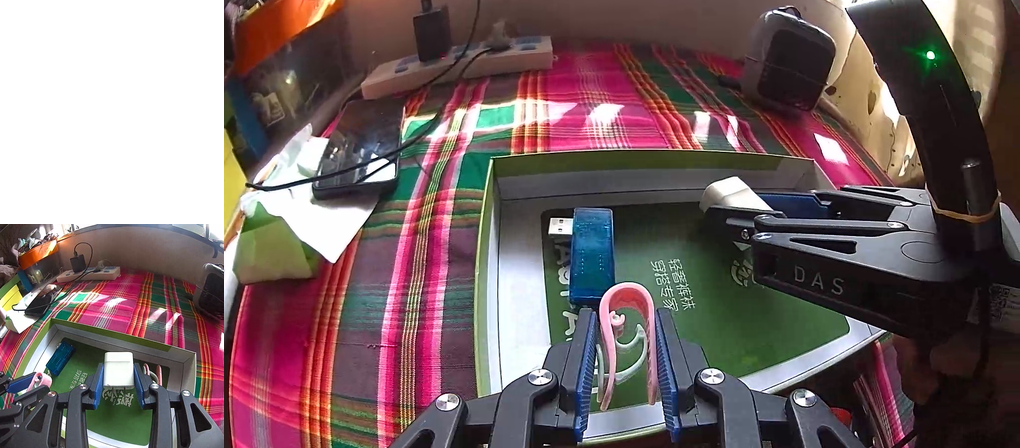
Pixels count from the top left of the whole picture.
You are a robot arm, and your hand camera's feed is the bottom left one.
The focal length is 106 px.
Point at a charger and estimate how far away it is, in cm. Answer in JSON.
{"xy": [118, 362], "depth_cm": 11.4}
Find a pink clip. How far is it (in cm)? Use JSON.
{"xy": [158, 371], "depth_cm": 12.1}
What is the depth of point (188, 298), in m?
0.24
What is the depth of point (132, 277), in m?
0.30
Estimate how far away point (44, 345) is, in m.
0.16
